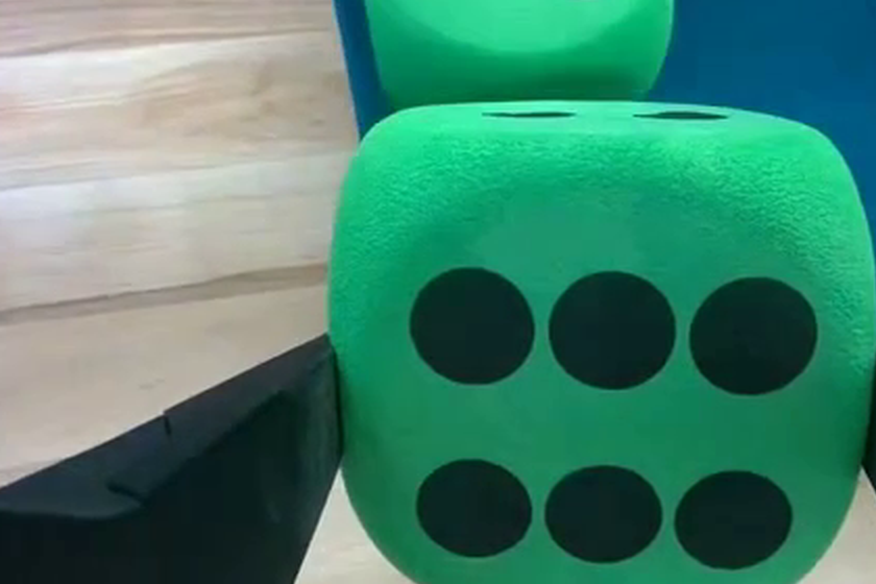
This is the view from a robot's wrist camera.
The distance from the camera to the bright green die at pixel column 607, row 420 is 0.093 m.
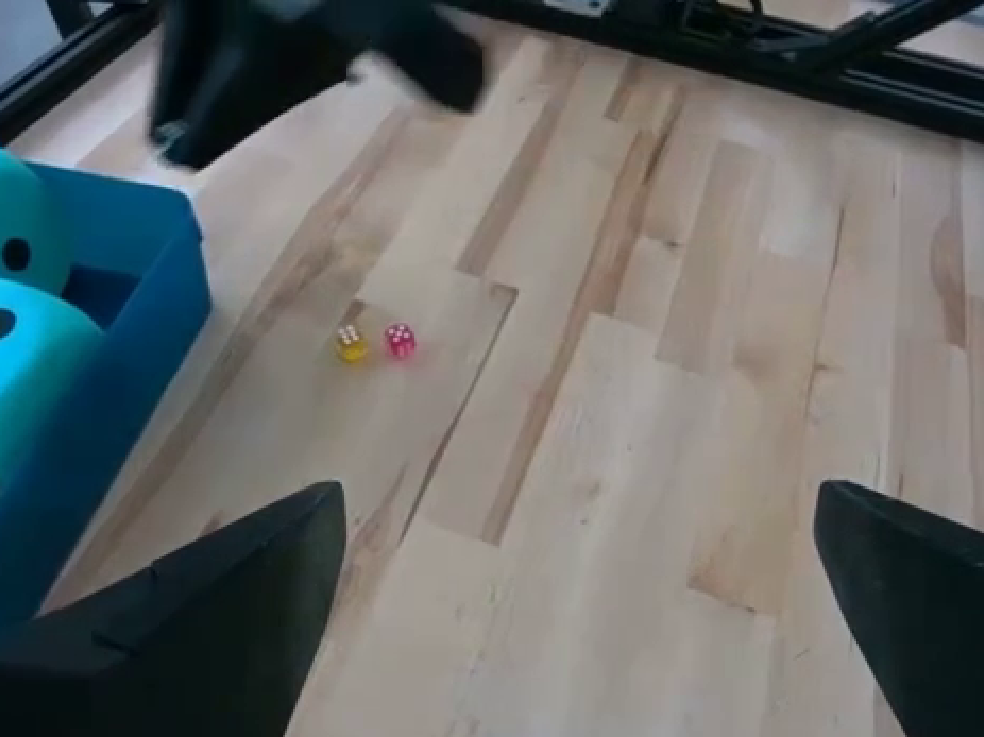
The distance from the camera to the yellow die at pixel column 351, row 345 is 0.374 m.
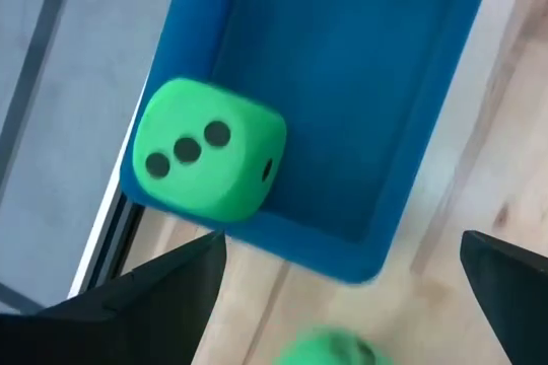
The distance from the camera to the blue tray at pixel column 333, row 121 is 0.267 m.
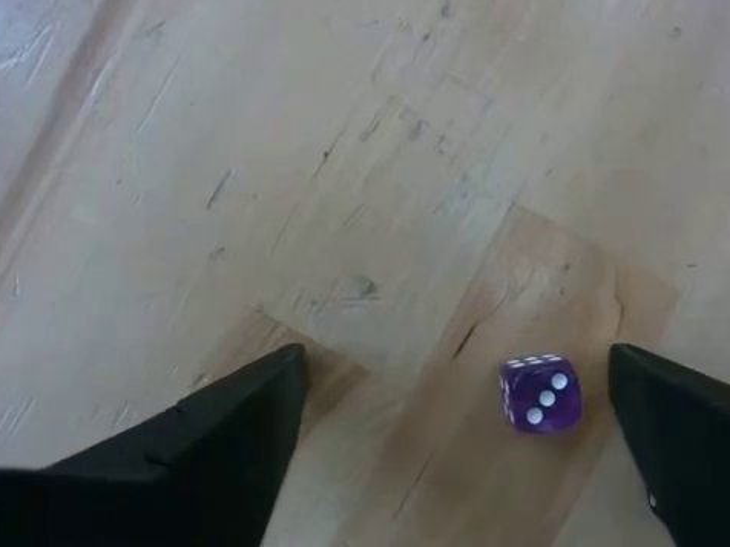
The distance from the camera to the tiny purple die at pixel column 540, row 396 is 0.097 m.
